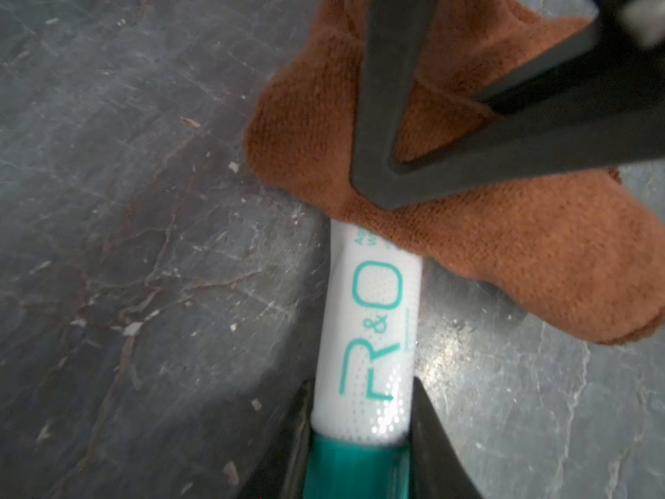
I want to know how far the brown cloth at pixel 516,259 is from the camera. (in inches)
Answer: Roughly 3.1 inches.
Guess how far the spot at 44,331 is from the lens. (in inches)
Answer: Roughly 3.8 inches.
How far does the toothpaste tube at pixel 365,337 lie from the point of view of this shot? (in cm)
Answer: Roughly 7.9 centimeters.
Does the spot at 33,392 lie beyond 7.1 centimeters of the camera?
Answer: Yep.
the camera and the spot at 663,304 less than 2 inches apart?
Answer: Nope.
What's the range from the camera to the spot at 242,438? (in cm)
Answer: Roughly 9.5 centimeters.
